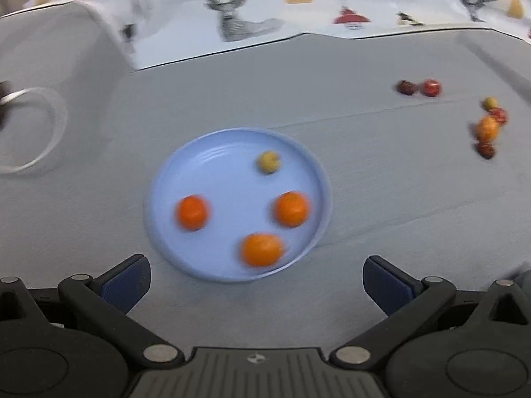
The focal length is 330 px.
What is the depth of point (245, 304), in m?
0.308
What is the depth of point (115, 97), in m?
0.455
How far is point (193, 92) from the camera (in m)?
0.498
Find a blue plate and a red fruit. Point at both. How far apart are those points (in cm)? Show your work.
Blue plate: pixel (215, 168), depth ~ 39.7 cm
Red fruit: pixel (431, 88), depth ~ 47.0 cm
Offset in the image plane ~ 36.0 cm
Depth offset = 47.0 - 39.7 = 7.3 cm
Straight-line distance = sqrt(offset in the image plane**2 + depth offset**2) = sqrt(36.0**2 + 7.3**2) = 36.7 cm
